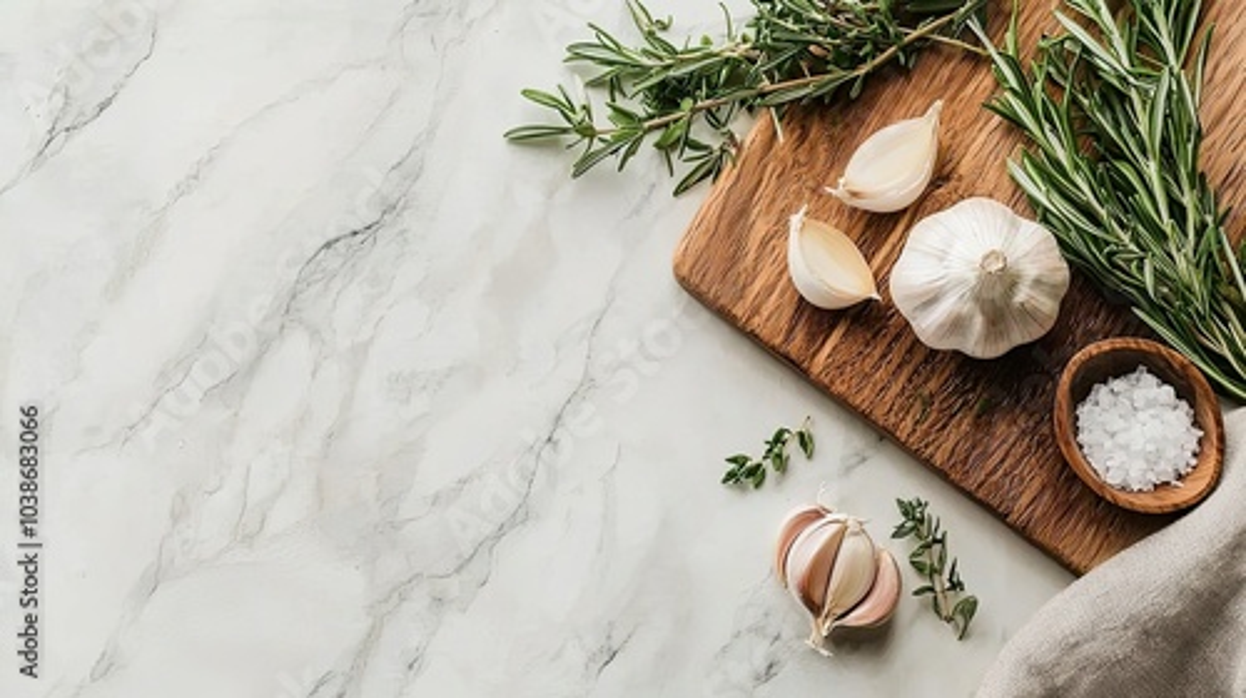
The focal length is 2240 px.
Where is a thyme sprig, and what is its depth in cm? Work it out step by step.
Pixel: (935, 567)
Endpoints: (903, 499), (963, 636)
Apparent span = √((963 − 903)² + (636 − 499)²) = 150 px
True span ≈ 4.8 cm
Depth = focal length × true span ÷ apparent span = 2240 × 4.8 ÷ 150 = 71.7 cm
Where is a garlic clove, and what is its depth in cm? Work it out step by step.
Pixel: (893, 165)
Endpoints: (851, 205), (940, 113)
Apparent span = √((940 − 851)² + (205 − 113)²) = 128 px
True span ≈ 4.0 cm
Depth = focal length × true span ÷ apparent span = 2240 × 4.0 ÷ 128 = 70.0 cm
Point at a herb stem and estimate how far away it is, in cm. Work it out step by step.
Pixel: (801, 81)
Endpoints: (601, 135), (980, 51)
Apparent span = √((980 − 601)² + (135 − 51)²) = 388 px
True span ≈ 12.2 cm
Depth = focal length × true span ÷ apparent span = 2240 × 12.2 ÷ 388 = 70.4 cm
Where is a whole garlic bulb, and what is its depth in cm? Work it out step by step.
Pixel: (980, 280)
Endpoints: (893, 280), (1067, 280)
Apparent span = 1067 − 893 = 174 px
True span ≈ 5.3 cm
Depth = focal length × true span ÷ apparent span = 2240 × 5.3 ÷ 174 = 68.2 cm
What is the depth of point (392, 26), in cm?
72.4
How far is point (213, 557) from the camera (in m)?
0.724
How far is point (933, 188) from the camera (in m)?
0.710
